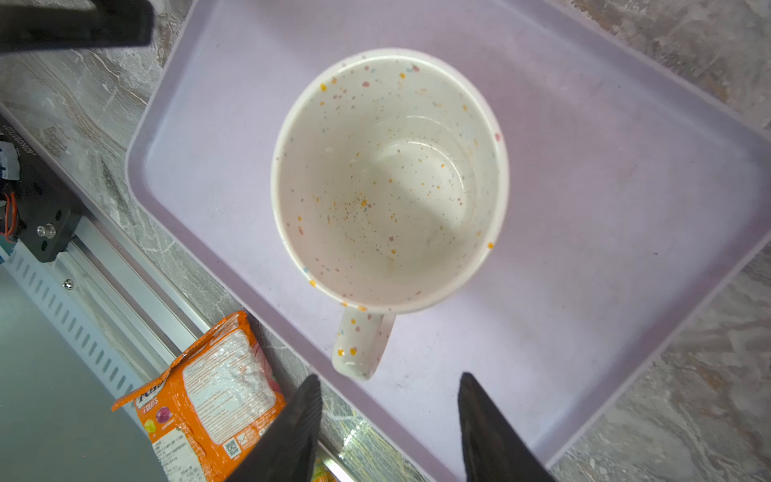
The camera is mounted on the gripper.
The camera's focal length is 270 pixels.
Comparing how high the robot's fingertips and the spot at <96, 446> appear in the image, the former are higher.
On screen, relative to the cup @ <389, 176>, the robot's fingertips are lower.
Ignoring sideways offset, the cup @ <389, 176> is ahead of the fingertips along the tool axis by 112 millimeters.
